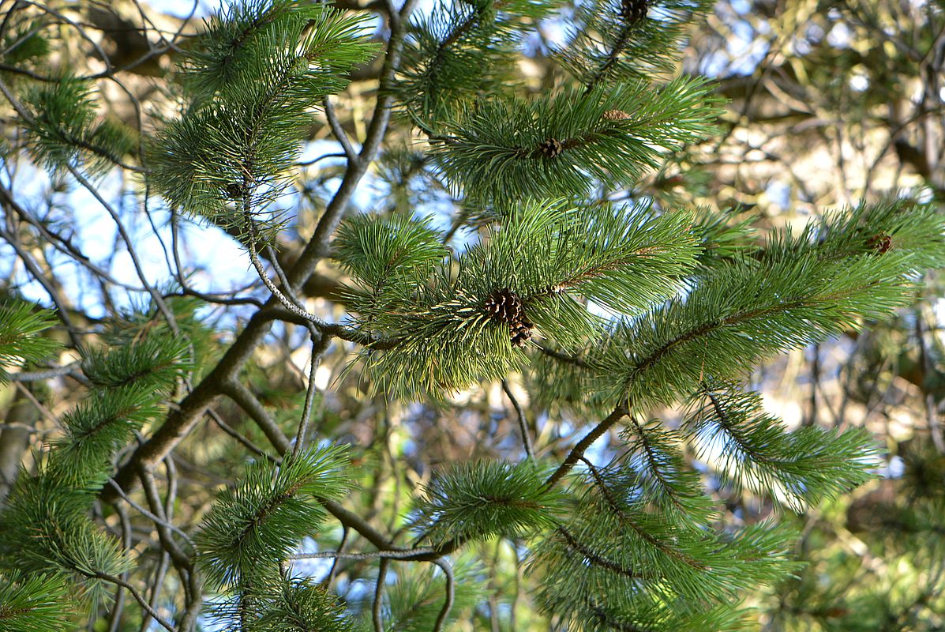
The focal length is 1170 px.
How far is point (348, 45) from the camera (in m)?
1.064
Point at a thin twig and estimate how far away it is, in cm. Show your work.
Pixel: (364, 555)
Opposite edges: (288, 557), (434, 551)
Size in the image = √((434 − 288)² + (557 − 551)²) = 146 px
True size ≈ 15.5 cm
Depth = focal length × true size ÷ size in the image = 1170 × 15.5 ÷ 146 = 124.2 cm
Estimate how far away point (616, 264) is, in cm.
96.7
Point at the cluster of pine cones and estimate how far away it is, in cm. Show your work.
Pixel: (510, 314)
Opposite edges: (494, 291), (527, 340)
Size in the image = √((527 − 494)² + (340 − 291)²) = 59 px
True size ≈ 5.0 cm
Depth = focal length × true size ÷ size in the image = 1170 × 5.0 ÷ 59 = 99.2 cm
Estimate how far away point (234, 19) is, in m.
1.166
